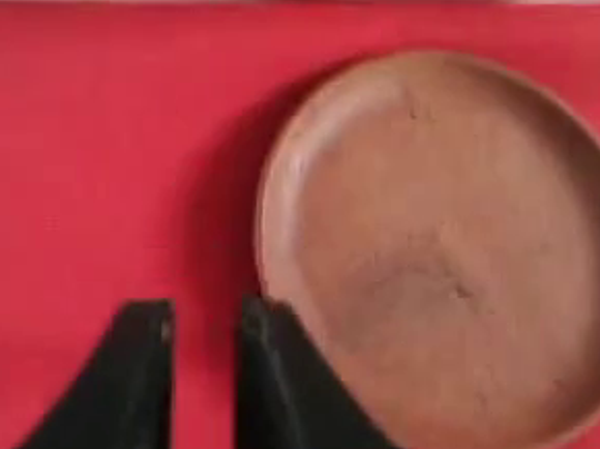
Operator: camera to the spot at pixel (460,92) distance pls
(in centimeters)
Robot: 39.5 centimeters.
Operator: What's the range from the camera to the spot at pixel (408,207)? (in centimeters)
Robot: 37.8 centimeters.
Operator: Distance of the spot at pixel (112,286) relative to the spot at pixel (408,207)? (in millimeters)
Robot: 112 millimeters.
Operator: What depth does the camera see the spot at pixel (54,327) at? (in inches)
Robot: 4.1 inches.
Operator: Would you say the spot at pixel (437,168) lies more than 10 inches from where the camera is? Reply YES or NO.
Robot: YES.
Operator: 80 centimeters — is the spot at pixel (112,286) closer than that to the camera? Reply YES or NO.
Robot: YES.
